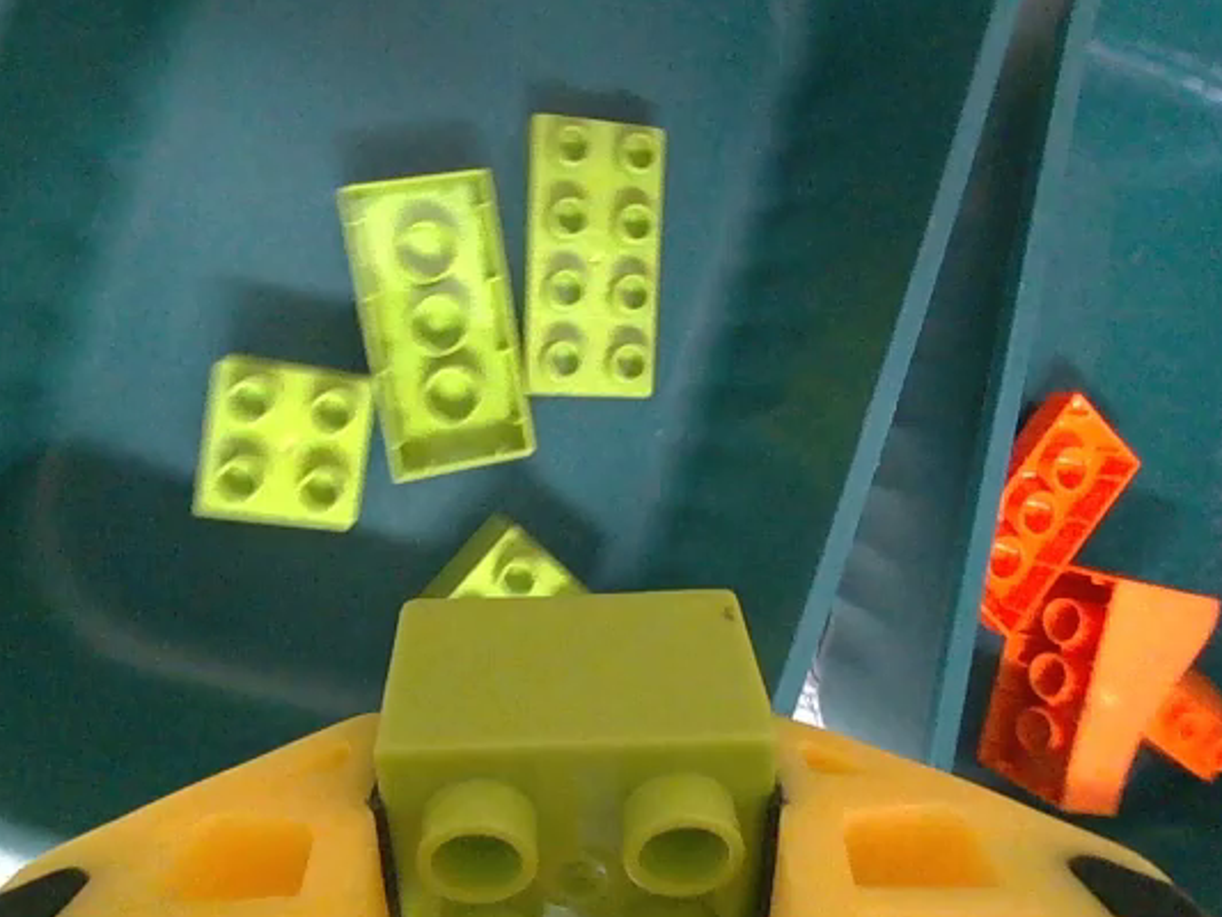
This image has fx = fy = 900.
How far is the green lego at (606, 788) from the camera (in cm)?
7.2
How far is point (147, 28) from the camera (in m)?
0.179
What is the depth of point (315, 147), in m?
0.196
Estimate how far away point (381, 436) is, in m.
0.204
